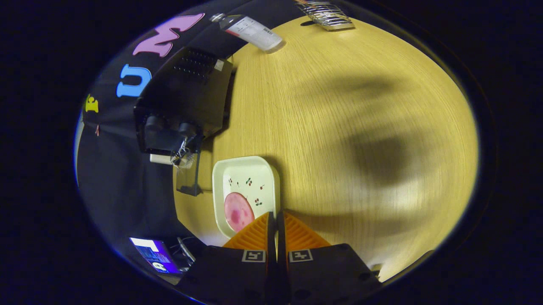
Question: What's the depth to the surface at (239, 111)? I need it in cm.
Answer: Estimated at 24.8 cm.

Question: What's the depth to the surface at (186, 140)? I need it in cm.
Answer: Estimated at 25.3 cm.

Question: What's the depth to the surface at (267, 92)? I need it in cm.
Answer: Estimated at 20.3 cm.

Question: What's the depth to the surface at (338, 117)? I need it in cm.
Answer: Estimated at 12.6 cm.

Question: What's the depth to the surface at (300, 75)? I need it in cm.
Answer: Estimated at 16.2 cm.

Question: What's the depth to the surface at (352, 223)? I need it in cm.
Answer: Estimated at 10.5 cm.

